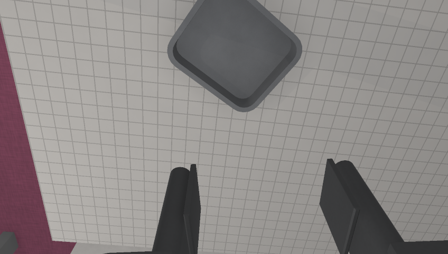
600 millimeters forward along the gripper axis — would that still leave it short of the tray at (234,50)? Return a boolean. False
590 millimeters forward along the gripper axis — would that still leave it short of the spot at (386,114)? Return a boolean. False
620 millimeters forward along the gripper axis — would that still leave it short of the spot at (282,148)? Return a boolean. False
